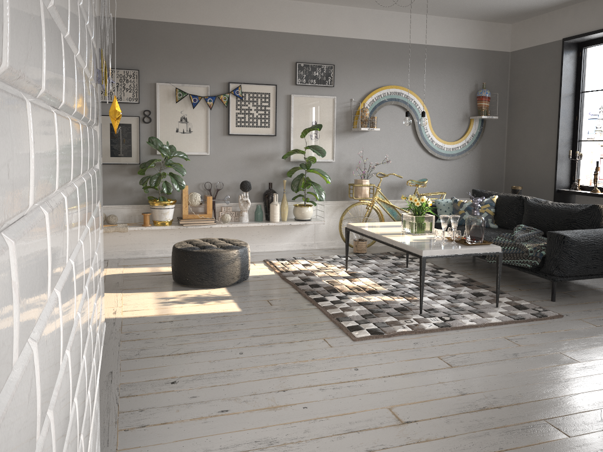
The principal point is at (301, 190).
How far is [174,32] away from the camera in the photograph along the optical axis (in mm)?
5791

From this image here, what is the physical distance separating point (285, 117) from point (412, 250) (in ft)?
9.24

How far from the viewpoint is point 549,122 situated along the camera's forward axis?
6546 mm

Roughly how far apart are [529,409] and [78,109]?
2.52 m

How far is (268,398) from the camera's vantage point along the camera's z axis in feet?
8.61

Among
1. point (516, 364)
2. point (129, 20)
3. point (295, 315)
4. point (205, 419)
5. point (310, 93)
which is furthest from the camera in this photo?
point (310, 93)

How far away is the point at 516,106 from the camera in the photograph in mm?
7099

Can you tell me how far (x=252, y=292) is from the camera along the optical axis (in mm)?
4536

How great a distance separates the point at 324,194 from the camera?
6.17 metres

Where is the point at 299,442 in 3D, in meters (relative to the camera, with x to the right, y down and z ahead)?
(-0.01, 1.08, 2.24)

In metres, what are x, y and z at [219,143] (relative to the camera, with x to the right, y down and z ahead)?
(-0.95, -0.54, 6.05)

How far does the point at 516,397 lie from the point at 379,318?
1251 mm

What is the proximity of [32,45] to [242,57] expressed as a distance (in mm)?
5728

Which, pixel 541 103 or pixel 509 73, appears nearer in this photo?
pixel 541 103

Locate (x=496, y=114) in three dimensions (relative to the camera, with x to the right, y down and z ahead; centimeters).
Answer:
(260, -101, 694)

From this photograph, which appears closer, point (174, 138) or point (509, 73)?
point (174, 138)

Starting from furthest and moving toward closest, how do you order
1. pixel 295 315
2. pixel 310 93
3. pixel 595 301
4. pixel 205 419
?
pixel 310 93 → pixel 595 301 → pixel 295 315 → pixel 205 419

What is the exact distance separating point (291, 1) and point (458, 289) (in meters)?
3.79

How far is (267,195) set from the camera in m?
6.11

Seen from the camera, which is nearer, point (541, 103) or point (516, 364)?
point (516, 364)

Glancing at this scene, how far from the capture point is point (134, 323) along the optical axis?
370cm

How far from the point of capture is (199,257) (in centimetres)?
458

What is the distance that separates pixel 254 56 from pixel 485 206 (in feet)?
10.3
